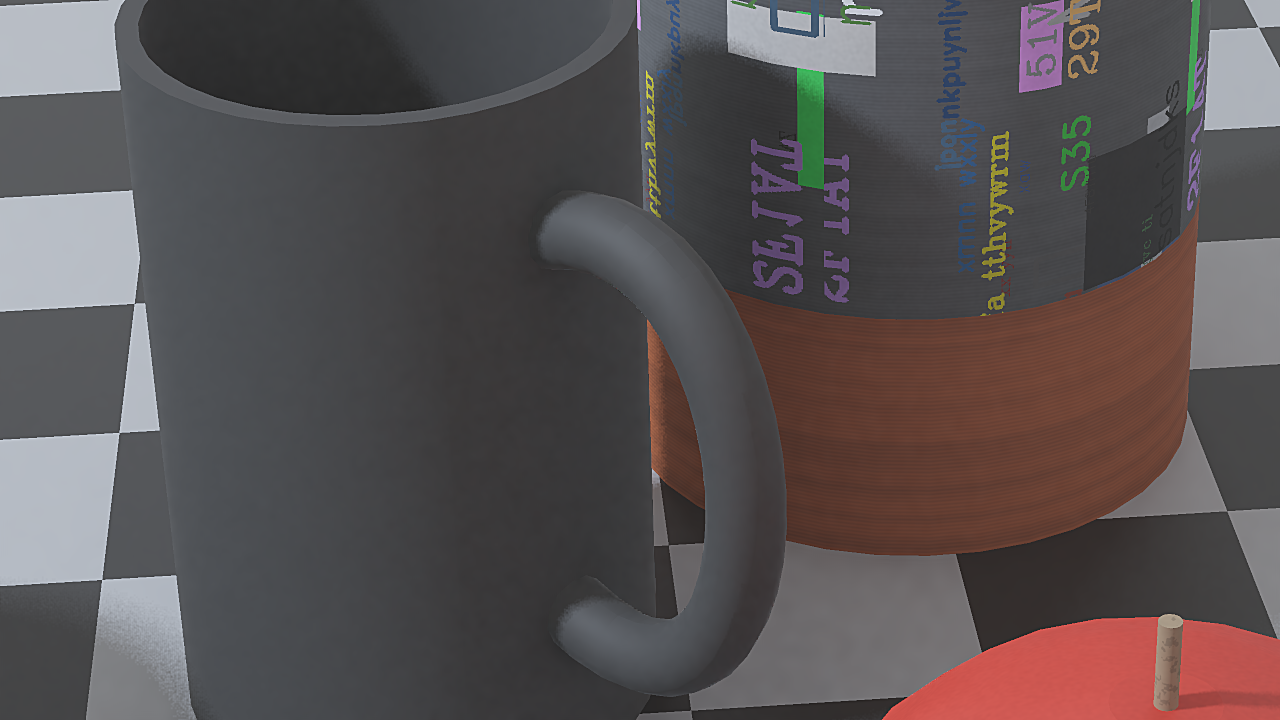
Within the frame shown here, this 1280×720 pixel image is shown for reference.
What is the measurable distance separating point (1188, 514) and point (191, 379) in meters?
0.160

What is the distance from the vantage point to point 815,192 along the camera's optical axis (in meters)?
0.489

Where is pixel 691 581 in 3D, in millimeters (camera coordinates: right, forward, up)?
(8, 512, -32)

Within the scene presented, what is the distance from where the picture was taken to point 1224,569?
20.12 inches

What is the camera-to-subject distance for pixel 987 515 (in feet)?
1.687

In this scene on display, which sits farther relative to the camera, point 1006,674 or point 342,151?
point 342,151

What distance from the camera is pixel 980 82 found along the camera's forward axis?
478mm

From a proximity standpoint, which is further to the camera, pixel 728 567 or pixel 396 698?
pixel 396 698

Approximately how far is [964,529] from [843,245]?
1.98 inches

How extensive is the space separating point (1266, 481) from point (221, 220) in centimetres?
18.2

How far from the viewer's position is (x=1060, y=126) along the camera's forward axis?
19.11 inches

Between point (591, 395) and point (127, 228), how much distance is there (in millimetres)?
186

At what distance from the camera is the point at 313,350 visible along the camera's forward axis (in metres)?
0.433

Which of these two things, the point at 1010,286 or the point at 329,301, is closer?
the point at 329,301

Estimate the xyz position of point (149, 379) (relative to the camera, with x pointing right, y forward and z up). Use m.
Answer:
(-0.079, 0.568, -0.003)

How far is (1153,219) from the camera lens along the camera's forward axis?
0.506m

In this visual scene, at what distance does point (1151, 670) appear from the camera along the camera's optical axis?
0.362m
